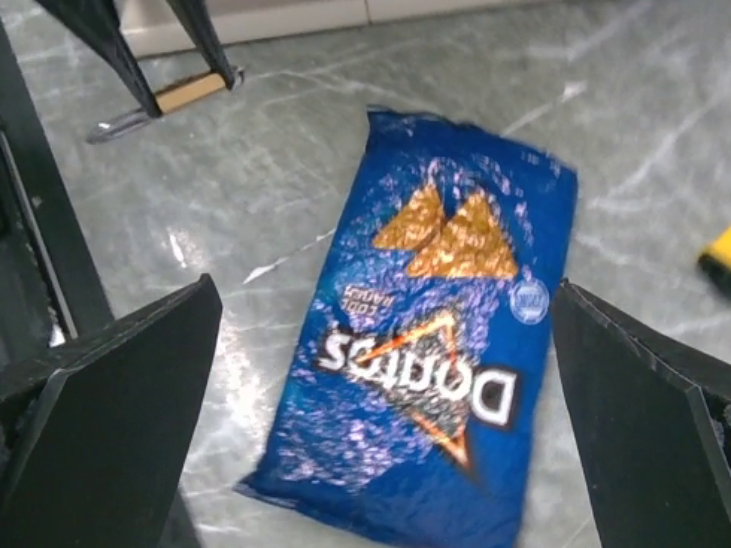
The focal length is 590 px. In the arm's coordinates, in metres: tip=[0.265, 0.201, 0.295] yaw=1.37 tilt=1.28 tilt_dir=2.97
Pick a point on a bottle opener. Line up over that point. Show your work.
Bottle opener: pixel (191, 91)
Going straight down, the gripper lands at: (438, 407)
Gap right in the image ≈ -0.097 m
Gap up in the image ≈ 0.114 m
Image right, in the arm's axes = (cos(yaw), sin(yaw)) = (cos(1.37), sin(1.37)) = (0.199, 0.980)
Image up, in the arm's axes = (-sin(yaw), cos(yaw)) = (-0.980, 0.199)
Move = gap right · image right + gap up · image up = -0.097 · (0.199, 0.980) + 0.114 · (-0.980, 0.199) = (-0.131, -0.072) m
Target = tip + move = (0.265, 0.201) + (-0.131, -0.072) = (0.134, 0.129) m
Length of the move = √((-0.131)² + (-0.072)²) = 0.149 m
Lined up to begin with (within 0.02 m)? 0.149 ≥ 0.02, so no
